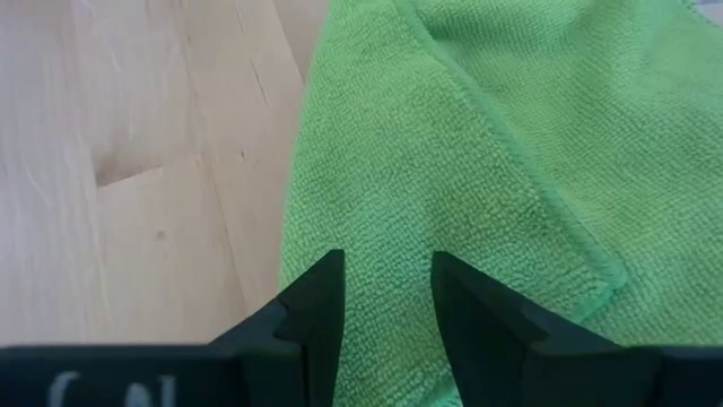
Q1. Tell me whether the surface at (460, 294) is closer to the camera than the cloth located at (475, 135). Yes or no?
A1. yes

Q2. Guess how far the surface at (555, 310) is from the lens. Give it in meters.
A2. 0.105 meters

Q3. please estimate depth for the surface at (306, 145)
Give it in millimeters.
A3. 135 millimeters

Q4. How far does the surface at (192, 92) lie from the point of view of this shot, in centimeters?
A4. 16.2 centimeters

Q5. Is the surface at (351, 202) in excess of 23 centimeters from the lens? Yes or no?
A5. no

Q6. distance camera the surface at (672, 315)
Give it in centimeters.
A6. 10.7 centimeters

